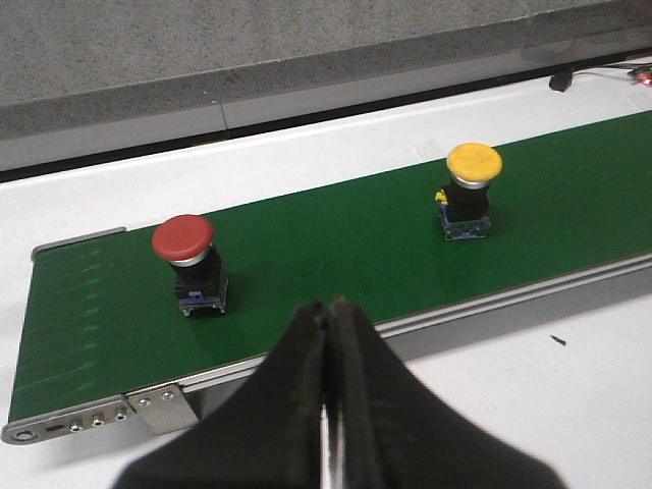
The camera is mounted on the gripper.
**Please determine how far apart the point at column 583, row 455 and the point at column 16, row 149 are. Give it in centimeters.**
61.8 cm

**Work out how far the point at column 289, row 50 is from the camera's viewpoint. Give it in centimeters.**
55.6 cm

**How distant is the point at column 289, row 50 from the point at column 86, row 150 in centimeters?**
26.5 cm

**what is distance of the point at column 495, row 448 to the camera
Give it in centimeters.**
6.4 cm

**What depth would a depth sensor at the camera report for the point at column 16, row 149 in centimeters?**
56.4 cm

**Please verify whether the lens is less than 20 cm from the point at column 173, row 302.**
no

